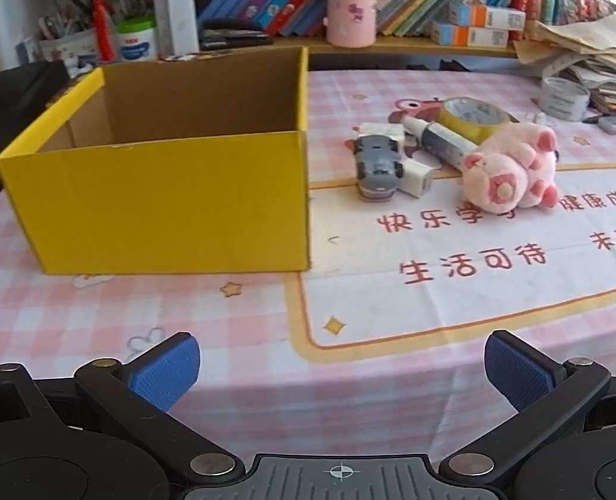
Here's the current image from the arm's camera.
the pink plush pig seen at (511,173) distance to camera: 35.5 centimeters.
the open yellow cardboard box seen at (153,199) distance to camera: 29.2 centimeters.
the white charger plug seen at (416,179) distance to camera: 40.1 centimeters.
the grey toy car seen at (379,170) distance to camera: 38.5 centimeters.
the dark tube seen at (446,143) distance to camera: 44.6 centimeters.
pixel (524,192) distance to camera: 36.7 centimeters.
